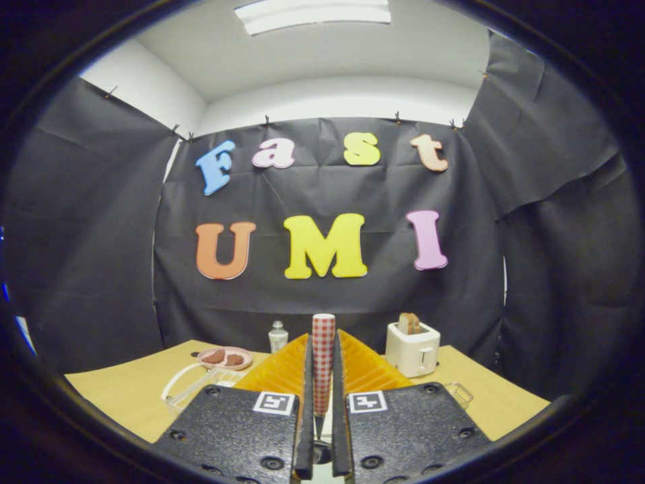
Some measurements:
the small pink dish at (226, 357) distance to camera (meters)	0.613
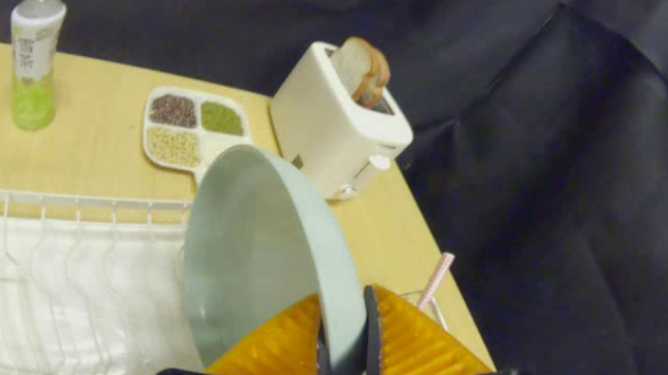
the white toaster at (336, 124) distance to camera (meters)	0.418
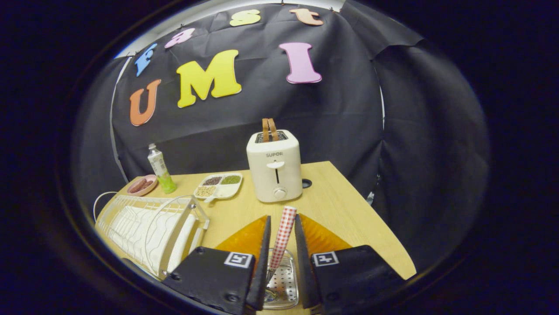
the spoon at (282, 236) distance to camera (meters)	0.118
